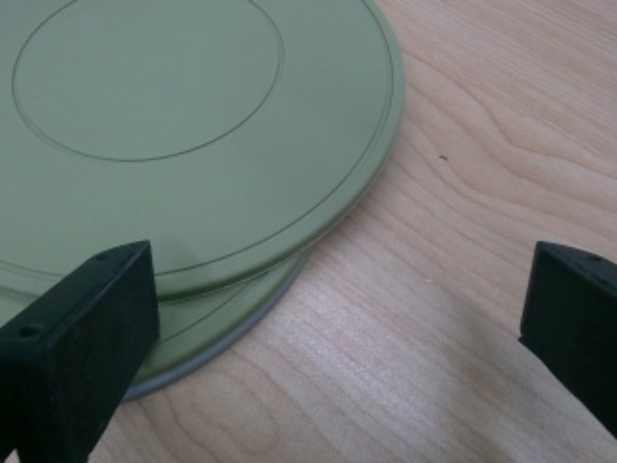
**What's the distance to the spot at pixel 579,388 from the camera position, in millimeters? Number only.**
75

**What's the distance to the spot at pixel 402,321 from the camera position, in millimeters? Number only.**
113

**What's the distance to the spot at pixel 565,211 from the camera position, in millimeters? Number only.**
130

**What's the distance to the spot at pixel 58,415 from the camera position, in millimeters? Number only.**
57

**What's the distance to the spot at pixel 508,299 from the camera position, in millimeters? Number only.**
117

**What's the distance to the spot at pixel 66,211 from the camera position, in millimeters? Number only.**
98

